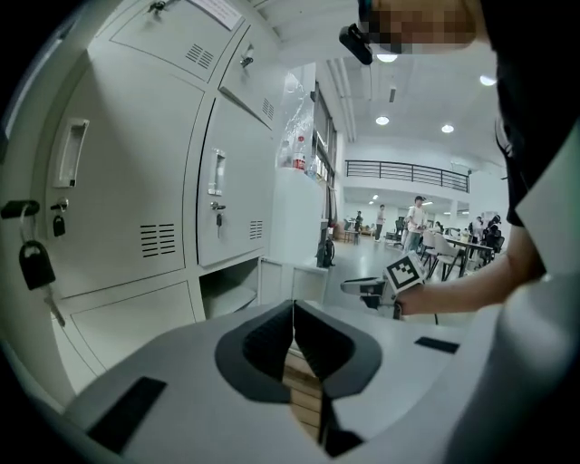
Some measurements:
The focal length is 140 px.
How far into the scene is the surface at (248,182), counting from the camera, in cm? Roughly is fine. Write numbers in words.
Thirty-nine centimetres.
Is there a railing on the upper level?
Yes, there is a railing along the upper level.
State how much farther from the camera the surface at (346,166) is than the surface at (360,260). I need it in cm. Roughly is fine. Write numbers in words.
Two hundred centimetres.
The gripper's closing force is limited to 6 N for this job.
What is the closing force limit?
The closing force limit is 6 N.
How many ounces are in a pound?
16 ounces
Which has the lower depth value, the door located at (276,281) or the surface at (215,121)?
The surface at (215,121).
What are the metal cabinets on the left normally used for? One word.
Storage
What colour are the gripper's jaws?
The gripper's jaws are black.
